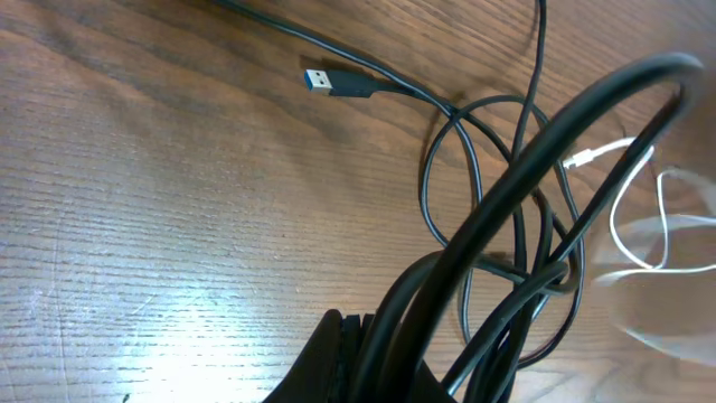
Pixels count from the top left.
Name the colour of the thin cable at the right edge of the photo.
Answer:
It is white.
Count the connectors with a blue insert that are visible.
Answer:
There is one.
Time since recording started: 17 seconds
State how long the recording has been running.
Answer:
The recording has been running for 17 seconds.
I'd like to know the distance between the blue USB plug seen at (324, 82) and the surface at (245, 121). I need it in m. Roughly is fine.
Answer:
Around 0.05 meters.
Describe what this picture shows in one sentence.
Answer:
Several black cables and a thin white cable lie tangled on a brown wooden surface, with thick black loops of cable blurred in the foreground.
